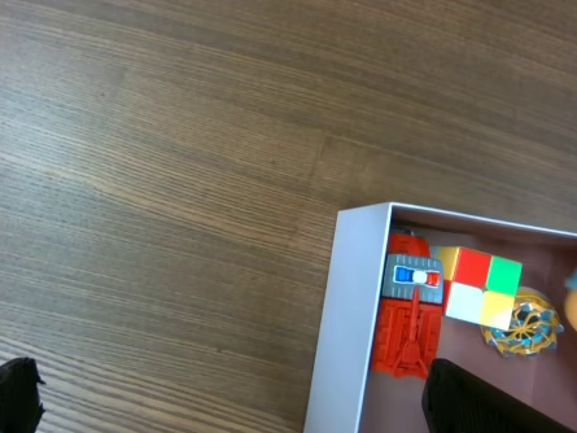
How far is the red toy at (405, 350) in front of your fingers, counting only the direction they point?
Answer:
Still 133 mm.
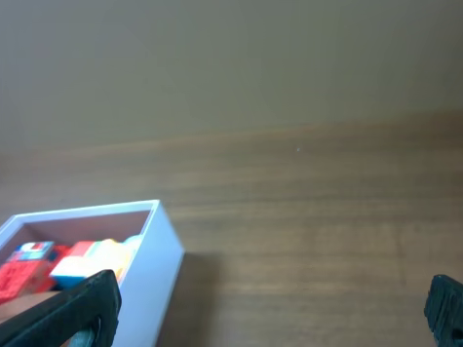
How far is the red toy in front of your fingers, counting only the direction they point?
Answer:
Still 176 mm.
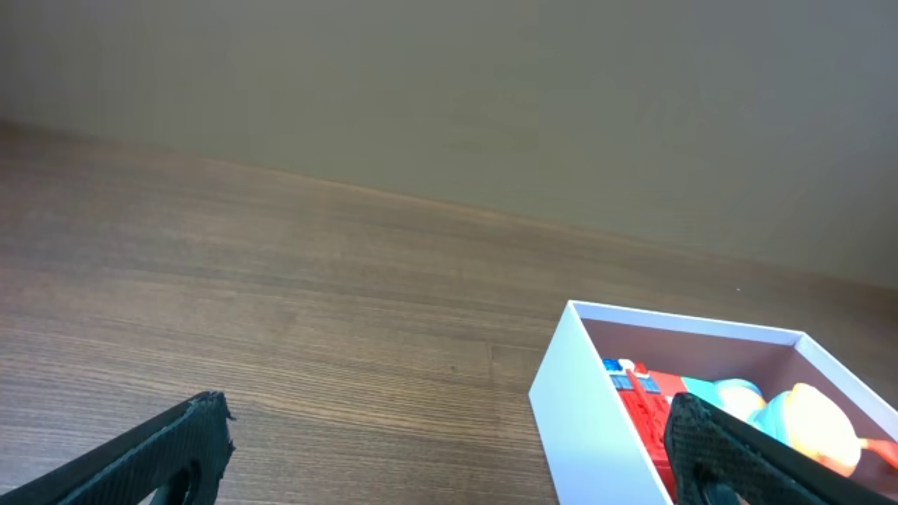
How far is the blue-and-orange toy in front of your fingers, counting only the direction they point?
Answer:
Still 131 mm.
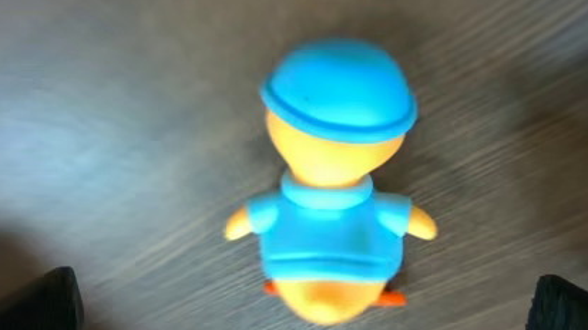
How far is the blue-and-orange toy at (332, 225) in front of your fingers, counting only the direction they point?
Answer:
Still 60 mm.
